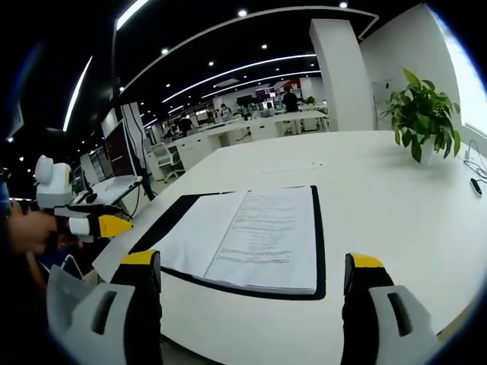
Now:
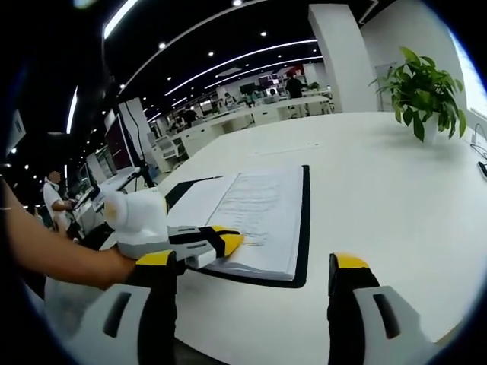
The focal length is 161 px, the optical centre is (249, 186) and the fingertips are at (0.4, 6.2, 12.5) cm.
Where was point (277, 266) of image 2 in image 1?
[299, 282]
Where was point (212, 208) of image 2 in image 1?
[226, 225]
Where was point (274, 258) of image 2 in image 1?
[295, 276]
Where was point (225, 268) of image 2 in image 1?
[247, 285]
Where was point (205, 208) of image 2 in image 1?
[218, 225]
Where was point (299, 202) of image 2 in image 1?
[312, 222]
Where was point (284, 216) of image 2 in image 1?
[301, 236]
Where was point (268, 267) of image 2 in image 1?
[291, 284]
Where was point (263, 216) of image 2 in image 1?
[280, 235]
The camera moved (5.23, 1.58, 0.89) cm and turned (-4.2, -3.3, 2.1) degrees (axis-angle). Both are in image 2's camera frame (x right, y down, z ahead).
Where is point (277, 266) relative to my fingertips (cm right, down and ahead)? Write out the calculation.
Match in image 1: (299, 282)
Lens distortion: too large to triangulate
Depth ≈ 19.1 cm
Right of the camera ≈ 3.6 cm
Down from the camera ≈ 10.4 cm
From the fingertips = (right, down, depth) − fingertips = (3.6, 10.4, 19.1) − (0.4, 6.2, 12.5) = (3.2, 4.2, 6.6) cm
Would closing now pinch that exact spot? no
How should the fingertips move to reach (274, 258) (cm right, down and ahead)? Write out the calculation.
Match in image 1: (295, 276)
Lens distortion: too large to triangulate
Depth ≈ 20.1 cm
Right of the camera ≈ 3.3 cm
Down from the camera ≈ 9.8 cm
From the fingertips = (right, down, depth) − fingertips = (3.3, 9.8, 20.1) − (0.4, 6.2, 12.5) = (2.9, 3.6, 7.6) cm
Would closing now pinch that exact spot? no
